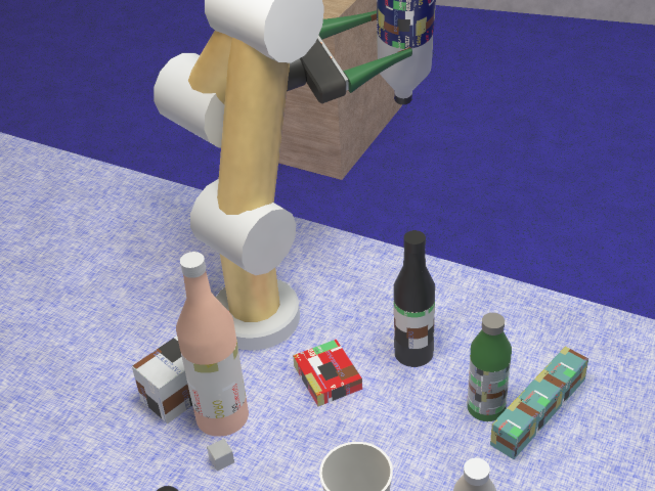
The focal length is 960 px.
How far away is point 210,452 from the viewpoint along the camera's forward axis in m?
1.318

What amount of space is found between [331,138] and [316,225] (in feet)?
4.002

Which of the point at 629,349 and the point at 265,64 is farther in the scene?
the point at 629,349

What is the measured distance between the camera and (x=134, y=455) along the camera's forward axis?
4.441 ft

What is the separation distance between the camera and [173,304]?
158.2 centimetres

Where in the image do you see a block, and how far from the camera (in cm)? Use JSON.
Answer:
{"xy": [220, 454], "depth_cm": 131.3}

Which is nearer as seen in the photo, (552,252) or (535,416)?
(535,416)

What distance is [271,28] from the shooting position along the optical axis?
1.199 metres

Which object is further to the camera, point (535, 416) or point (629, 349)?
point (629, 349)

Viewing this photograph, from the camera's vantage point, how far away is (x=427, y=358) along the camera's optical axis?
4.740 ft

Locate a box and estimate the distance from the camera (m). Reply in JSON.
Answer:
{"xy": [538, 402], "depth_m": 1.323}

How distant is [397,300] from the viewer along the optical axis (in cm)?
137.6

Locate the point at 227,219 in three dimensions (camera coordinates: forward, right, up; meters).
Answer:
(1.366, -0.141, 0.037)

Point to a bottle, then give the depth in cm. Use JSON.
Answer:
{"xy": [413, 305], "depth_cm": 136.4}

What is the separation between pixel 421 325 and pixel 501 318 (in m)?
0.156

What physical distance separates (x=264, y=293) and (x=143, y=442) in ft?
0.912

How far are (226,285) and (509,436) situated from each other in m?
0.477

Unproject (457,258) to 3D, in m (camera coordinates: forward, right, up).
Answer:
(2.686, 0.365, -0.036)

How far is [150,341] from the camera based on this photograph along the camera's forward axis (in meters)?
1.521

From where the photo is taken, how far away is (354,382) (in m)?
1.402
